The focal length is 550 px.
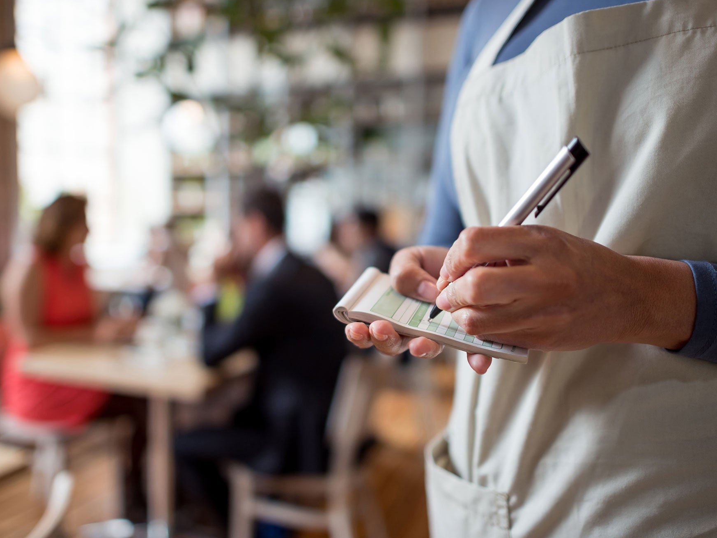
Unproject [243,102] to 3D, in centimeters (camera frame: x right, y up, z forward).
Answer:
(-78, 112, 369)

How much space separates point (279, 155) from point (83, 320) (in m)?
1.90

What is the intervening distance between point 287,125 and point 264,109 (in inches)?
8.7

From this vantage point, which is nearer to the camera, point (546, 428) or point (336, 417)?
point (546, 428)

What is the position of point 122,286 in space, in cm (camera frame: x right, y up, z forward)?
(-243, -19, 556)

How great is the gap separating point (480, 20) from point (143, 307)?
415 cm

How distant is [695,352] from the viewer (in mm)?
553

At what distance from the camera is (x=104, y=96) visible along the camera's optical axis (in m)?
6.24

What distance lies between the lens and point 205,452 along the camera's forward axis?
2168 millimetres

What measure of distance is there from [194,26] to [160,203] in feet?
8.04

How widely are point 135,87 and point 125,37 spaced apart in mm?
351

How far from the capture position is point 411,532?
106 inches

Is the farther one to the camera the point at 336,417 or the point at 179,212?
the point at 179,212

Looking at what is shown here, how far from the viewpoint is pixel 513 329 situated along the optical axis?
0.49m

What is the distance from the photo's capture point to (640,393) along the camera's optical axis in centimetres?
60

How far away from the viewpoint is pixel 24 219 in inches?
200

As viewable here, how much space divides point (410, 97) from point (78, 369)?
5.35 meters

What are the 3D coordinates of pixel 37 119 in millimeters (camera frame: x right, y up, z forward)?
(-3269, 1520, 5534)

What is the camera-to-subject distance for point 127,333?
273 cm

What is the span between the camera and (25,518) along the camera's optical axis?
148 centimetres

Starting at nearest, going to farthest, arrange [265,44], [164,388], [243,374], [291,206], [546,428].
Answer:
[546,428], [164,388], [243,374], [265,44], [291,206]

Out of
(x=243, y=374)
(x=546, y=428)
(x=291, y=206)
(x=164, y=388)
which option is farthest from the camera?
(x=291, y=206)

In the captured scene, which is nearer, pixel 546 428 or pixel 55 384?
pixel 546 428
